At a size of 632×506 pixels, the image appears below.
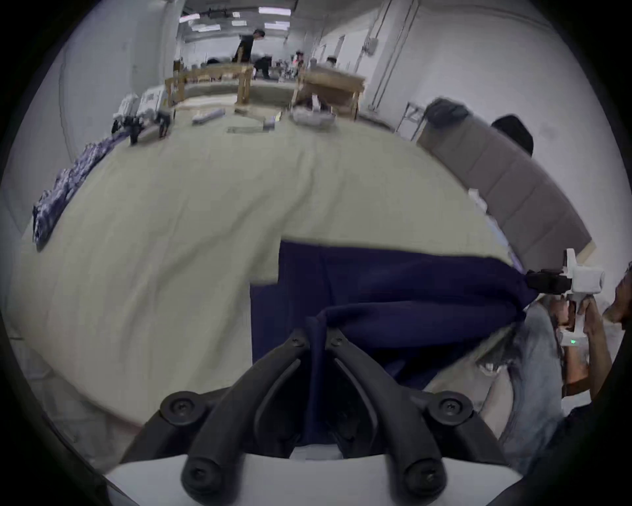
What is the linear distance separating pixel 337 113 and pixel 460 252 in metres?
1.48

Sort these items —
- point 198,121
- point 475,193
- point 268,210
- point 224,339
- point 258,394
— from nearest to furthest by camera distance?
point 258,394, point 224,339, point 268,210, point 198,121, point 475,193

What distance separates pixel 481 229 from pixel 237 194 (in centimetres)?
78.1

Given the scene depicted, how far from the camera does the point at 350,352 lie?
8.0cm

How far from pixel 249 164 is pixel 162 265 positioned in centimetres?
27.6

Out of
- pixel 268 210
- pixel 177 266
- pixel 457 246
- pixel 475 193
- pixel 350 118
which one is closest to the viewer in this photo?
pixel 177 266

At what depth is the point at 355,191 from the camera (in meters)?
0.39

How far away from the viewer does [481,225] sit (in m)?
0.53

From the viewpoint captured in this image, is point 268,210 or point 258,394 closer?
point 258,394

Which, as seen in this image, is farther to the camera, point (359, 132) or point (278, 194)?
point (359, 132)

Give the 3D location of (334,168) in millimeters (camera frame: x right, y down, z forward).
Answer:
(46, -213, 435)

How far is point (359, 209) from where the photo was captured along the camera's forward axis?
1.176 feet

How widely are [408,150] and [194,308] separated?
1030 millimetres

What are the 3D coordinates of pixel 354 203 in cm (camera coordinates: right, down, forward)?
(7.6, -10.2, 36.5)

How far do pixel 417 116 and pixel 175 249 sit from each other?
10.494 ft

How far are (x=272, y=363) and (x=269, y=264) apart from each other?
176mm

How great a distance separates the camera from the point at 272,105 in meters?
1.46

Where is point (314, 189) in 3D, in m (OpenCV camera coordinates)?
(-0.004, -0.128, 0.359)

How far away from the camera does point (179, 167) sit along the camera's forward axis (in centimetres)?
31.9

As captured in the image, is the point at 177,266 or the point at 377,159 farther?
the point at 377,159

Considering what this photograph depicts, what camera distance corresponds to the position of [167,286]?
0.19m

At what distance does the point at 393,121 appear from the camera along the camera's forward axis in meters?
2.94

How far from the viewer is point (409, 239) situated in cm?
34.7
